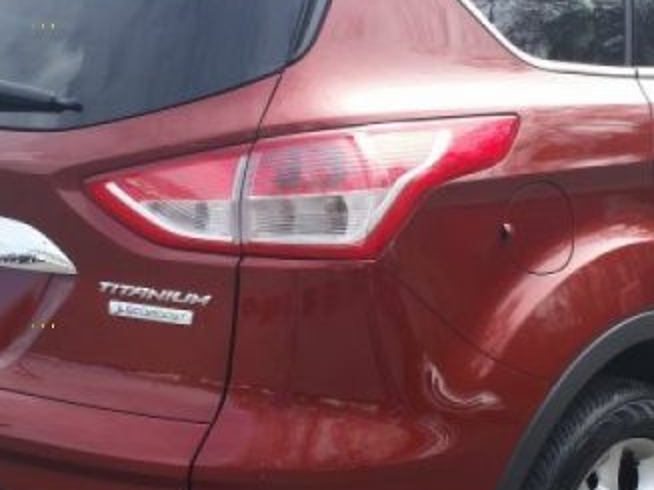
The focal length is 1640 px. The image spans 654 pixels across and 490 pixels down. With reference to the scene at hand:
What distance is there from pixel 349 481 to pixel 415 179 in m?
0.51

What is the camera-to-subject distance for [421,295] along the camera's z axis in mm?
2725

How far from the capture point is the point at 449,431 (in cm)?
276

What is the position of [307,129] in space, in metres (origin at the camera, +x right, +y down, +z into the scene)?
(-0.03, -0.19, 2.69)

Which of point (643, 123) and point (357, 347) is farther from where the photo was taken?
point (643, 123)

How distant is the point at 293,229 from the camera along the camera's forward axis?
2655 mm

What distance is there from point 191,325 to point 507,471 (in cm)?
63

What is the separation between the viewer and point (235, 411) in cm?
266

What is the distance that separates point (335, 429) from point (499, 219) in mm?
481

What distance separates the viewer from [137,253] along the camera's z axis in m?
2.70

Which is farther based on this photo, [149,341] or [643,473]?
[643,473]

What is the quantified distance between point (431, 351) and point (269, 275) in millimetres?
313

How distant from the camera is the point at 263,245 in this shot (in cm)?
265

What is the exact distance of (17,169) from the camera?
2.82m

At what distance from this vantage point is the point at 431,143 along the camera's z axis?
2.78 metres

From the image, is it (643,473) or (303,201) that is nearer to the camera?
(303,201)

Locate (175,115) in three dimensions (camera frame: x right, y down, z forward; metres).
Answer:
(-0.25, -0.22, 2.74)

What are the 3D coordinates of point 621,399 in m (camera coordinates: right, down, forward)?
(0.56, 0.30, 3.12)

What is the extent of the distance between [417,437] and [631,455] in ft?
2.26

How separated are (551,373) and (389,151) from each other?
517 millimetres

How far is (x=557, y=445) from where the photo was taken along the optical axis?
2.98m
